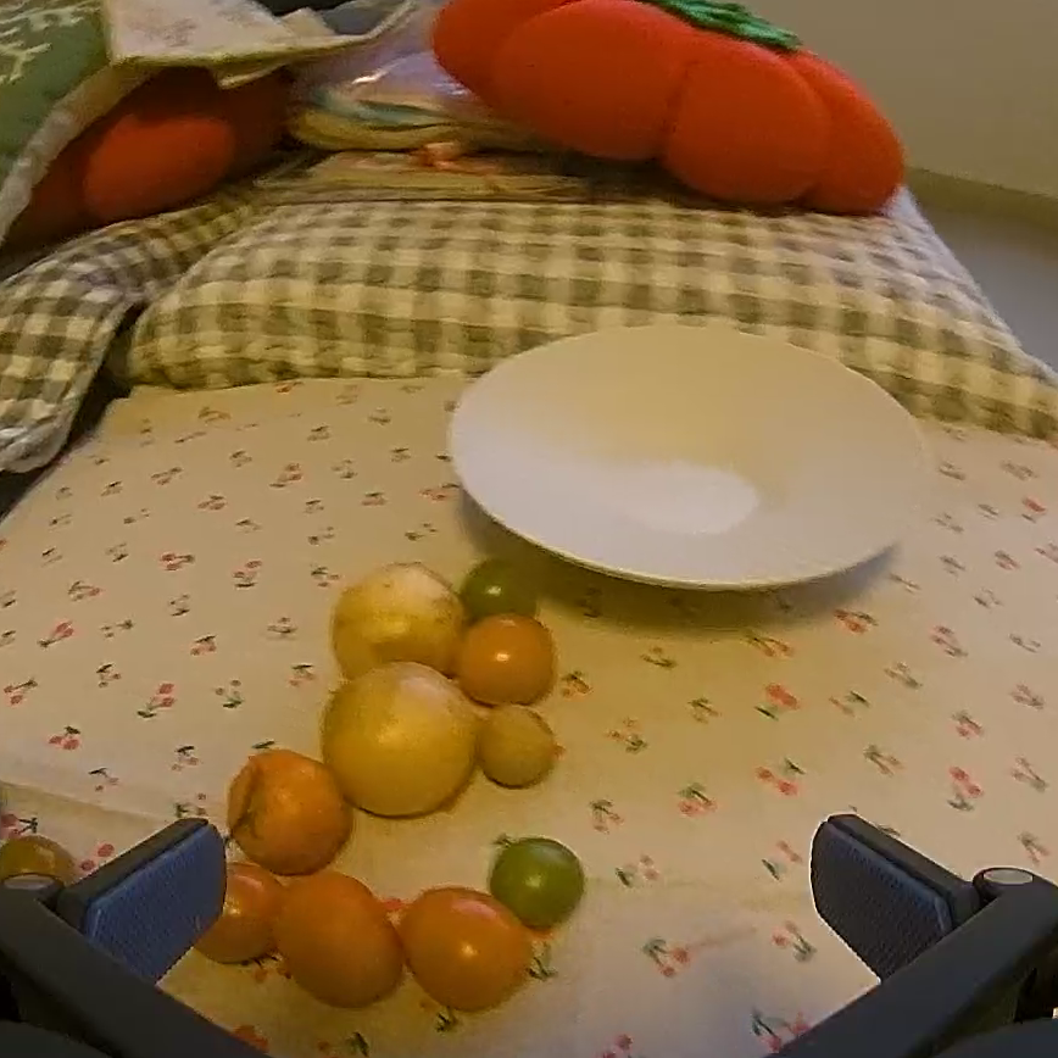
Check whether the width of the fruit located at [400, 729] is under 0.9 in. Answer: nope
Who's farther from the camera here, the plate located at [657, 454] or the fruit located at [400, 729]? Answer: the plate
